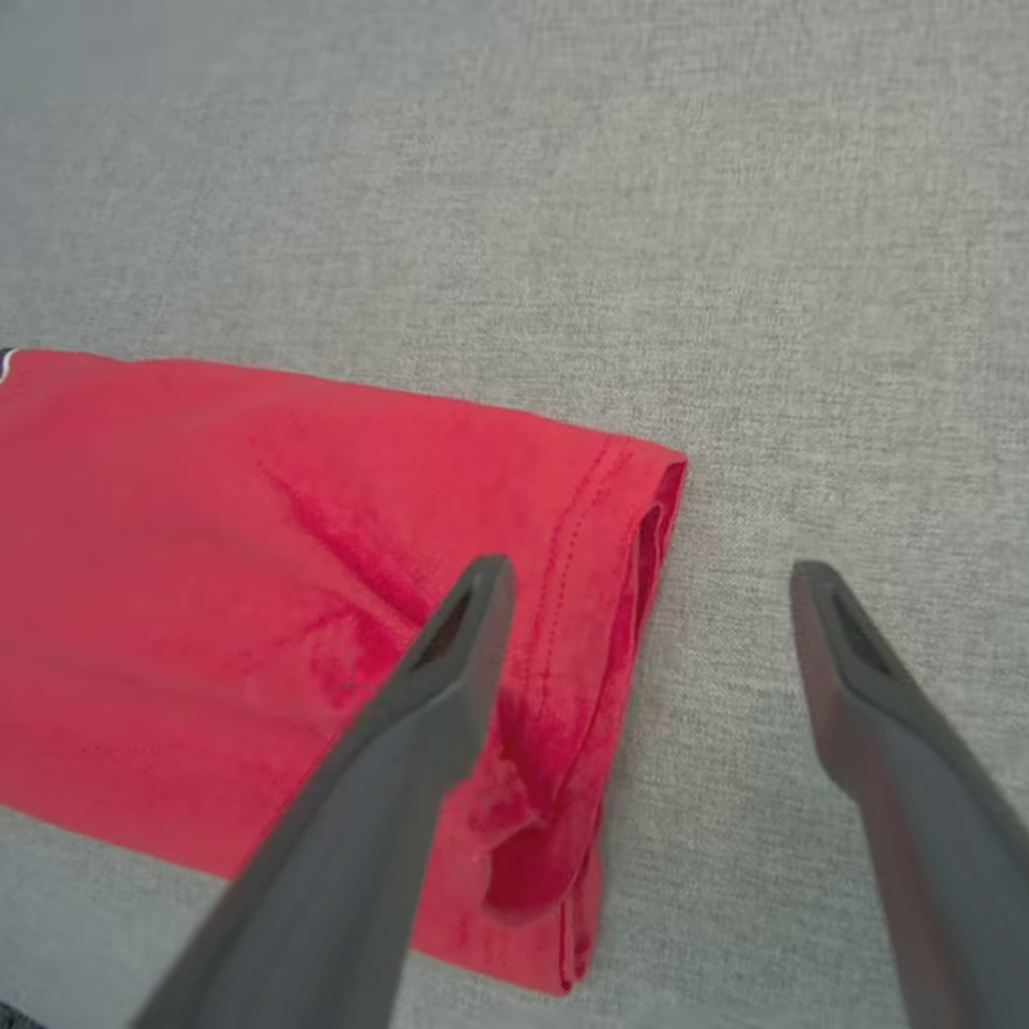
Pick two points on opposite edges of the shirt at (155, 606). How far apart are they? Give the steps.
Physical size ≈ 14.0 cm
Edge pixels: (110, 842), (203, 363)
Size in pixels = √((203 - 110)² + (842 - 363)²) = 488 px
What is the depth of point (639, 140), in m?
0.18
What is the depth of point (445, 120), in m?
0.20
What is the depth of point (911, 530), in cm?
14.9
